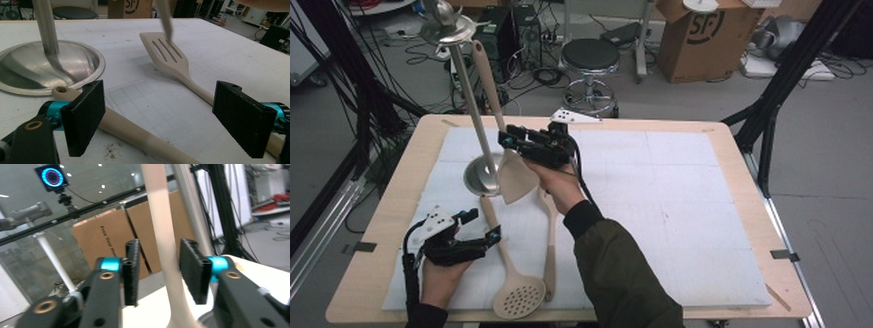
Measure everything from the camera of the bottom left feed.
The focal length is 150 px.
[INFO] depth at point x=264, y=199: 2.28 m
[INFO] point x=150, y=250 depth: 1.85 m
[INFO] nearer the camera, point x=270, y=278 or point x=59, y=242: point x=270, y=278
[INFO] true distance point x=66, y=289 to point x=104, y=240: 1.07 m
[INFO] point x=49, y=231 vs point x=104, y=240 farther: point x=49, y=231
[INFO] sensor-to-point x=66, y=289 distance: 2.14 m
[INFO] point x=270, y=278 ↔ point x=264, y=199 distance: 2.59 m
